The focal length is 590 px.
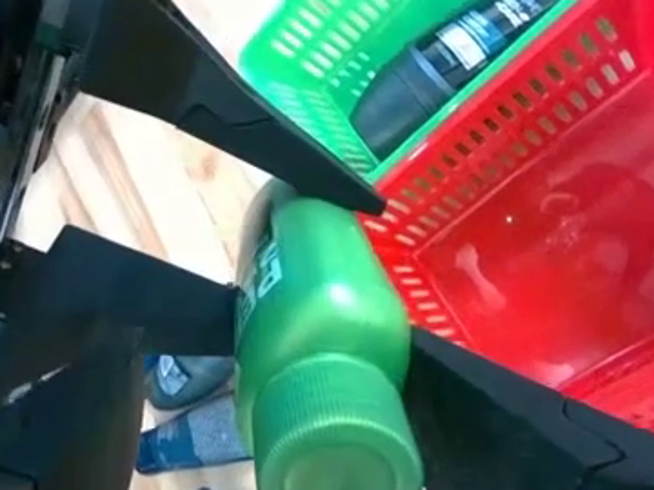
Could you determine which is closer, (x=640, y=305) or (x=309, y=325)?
(x=309, y=325)

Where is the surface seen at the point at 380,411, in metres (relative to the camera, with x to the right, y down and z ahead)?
(0.007, 0.022, 0.080)

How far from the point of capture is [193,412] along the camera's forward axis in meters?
0.352

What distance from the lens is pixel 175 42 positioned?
10.8 cm

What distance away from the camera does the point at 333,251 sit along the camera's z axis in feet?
0.348

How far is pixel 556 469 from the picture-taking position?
2.76 inches

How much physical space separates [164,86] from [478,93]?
0.155m

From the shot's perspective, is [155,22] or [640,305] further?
[640,305]

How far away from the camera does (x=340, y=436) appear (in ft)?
0.249

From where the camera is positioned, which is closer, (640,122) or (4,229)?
(4,229)

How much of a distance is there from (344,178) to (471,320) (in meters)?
0.170

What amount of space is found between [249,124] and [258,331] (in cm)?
4.6

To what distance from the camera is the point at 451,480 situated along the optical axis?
0.093 m

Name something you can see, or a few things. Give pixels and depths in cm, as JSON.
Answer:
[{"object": "dark grey bottle", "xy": [465, 44], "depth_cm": 26.4}, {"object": "green basket", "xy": [409, 8], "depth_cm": 32.3}]

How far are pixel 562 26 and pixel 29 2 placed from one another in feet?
0.599

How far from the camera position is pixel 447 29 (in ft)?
0.886

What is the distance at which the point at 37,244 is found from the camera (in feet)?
1.688

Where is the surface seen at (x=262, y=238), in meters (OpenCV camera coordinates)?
(-0.014, -0.001, 0.126)
